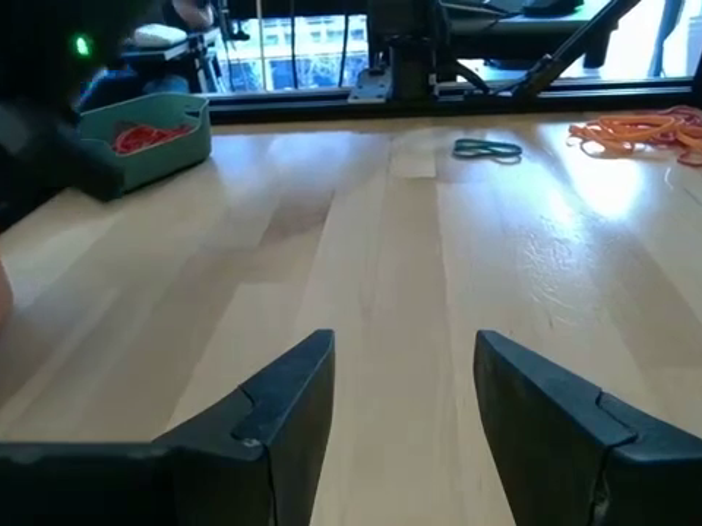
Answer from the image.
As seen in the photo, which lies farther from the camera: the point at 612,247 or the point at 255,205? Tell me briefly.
The point at 255,205.

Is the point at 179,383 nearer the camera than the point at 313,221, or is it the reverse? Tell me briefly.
the point at 179,383

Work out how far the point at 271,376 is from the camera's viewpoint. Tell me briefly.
I'd estimate 0.079 m.

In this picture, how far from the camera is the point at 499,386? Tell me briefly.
0.090 m, roughly.

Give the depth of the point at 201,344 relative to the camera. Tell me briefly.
About 0.274 m.

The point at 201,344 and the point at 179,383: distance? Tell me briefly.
Straight line: 0.030 m.

